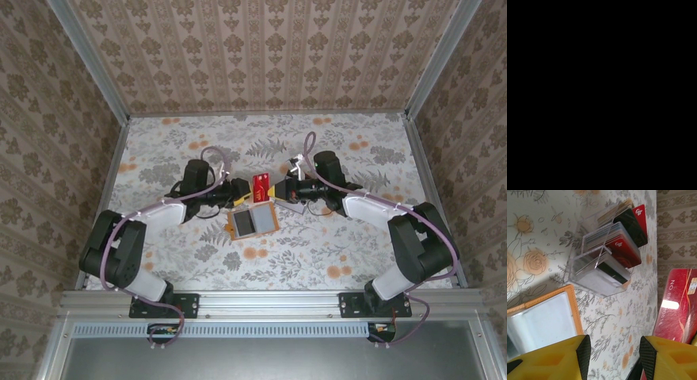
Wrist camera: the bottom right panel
[request] Ignoring left-right and up-down, how far ahead of the fingers along the tool axis is the red card near (685, 304)?
1: 13.2 centimeters 2: 2.9 centimeters 3: 6.2 centimeters 4: 1.4 centimeters
[reply] 4
[request] Horizontal and vertical move so the jaws point at the red card near (685, 304)?
1: left by 4.2 centimeters; up by 1.7 centimeters 2: right by 4.2 centimeters; up by 1.7 centimeters
[reply] 2
